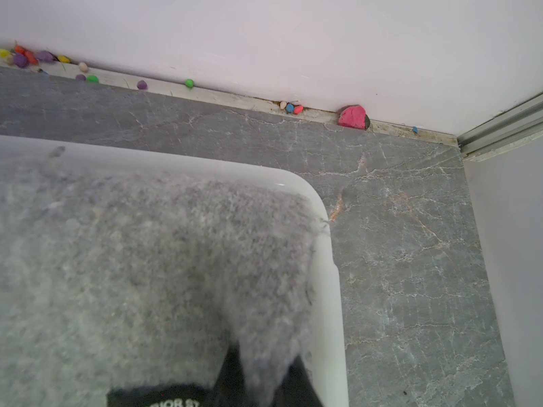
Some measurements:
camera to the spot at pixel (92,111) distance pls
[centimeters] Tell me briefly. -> It's about 23.3 cm away.
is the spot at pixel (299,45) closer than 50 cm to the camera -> yep
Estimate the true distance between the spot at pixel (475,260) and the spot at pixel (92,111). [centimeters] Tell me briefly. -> ~51.3 cm
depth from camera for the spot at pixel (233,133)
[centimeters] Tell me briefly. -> Somewhere near 27.4 cm.
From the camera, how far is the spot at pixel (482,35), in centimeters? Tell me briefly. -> Maybe 23.8 cm.
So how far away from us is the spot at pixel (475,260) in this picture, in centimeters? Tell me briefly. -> 33.5 cm.
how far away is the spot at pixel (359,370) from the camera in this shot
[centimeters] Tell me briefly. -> I'd say 25.3 cm.
